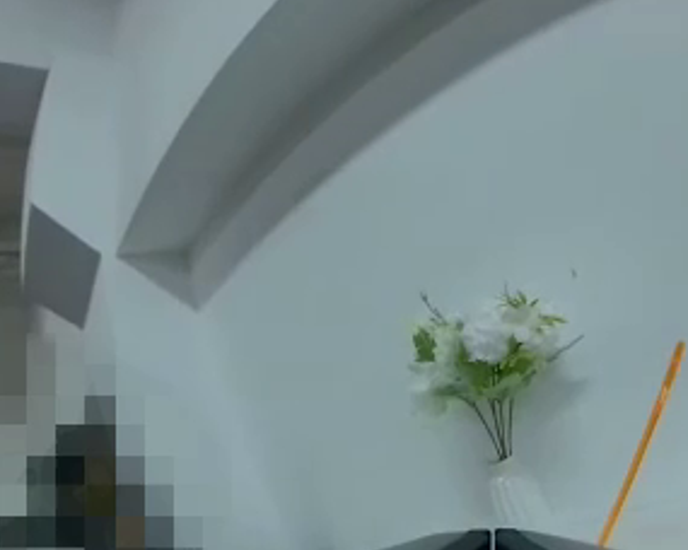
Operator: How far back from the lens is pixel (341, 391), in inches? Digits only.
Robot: 22.1
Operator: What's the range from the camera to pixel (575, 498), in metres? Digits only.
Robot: 0.302
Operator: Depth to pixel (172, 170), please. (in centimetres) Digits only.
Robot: 67.7
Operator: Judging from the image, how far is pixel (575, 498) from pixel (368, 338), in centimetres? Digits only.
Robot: 35.0
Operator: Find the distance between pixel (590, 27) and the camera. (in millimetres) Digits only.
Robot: 329
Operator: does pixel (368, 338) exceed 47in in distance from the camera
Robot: no
